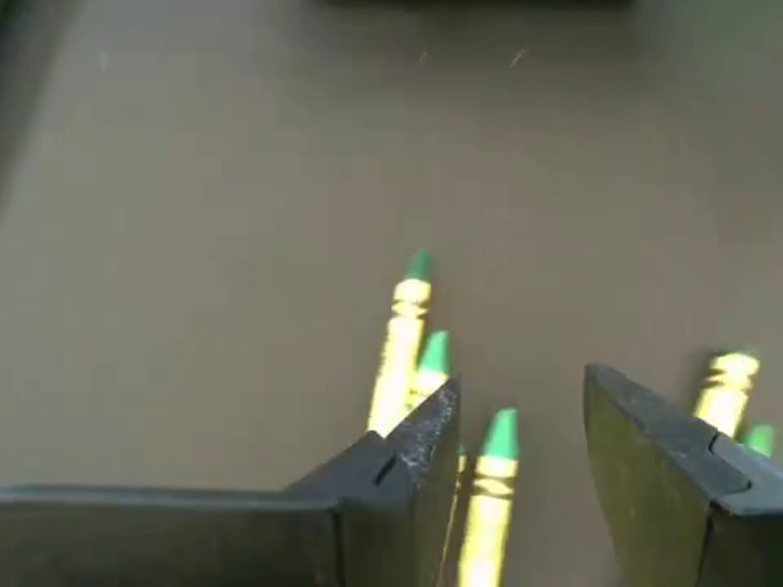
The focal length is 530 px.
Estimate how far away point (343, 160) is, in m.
0.179
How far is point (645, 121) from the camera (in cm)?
18.3
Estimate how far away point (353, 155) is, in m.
0.180
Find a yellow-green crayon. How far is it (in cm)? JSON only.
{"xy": [433, 367], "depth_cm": 15.7}
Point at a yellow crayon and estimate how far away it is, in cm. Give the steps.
Location: (734, 367)
Edge pixels: (705, 383), (746, 398)
Apparent size = √((746 − 705)² + (398 − 383)²) = 44 px
True size ≈ 1.2 cm
Distance = focal length × true size / apparent size = 530 × 1.2 / 44 = 14.5 cm
